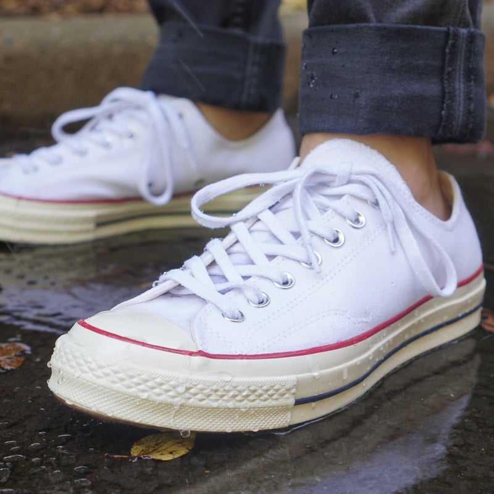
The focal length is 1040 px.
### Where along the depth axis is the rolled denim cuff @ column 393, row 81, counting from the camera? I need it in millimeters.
About 660 millimeters.

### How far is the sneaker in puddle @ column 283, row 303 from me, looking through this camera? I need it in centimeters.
It's 61.7 centimeters away.

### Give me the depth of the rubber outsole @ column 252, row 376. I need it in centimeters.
Estimated at 59.4 centimeters.

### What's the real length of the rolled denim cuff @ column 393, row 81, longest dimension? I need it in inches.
4.6 inches, roughly.

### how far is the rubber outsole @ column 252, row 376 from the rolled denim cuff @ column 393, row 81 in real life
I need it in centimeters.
21.0 centimeters

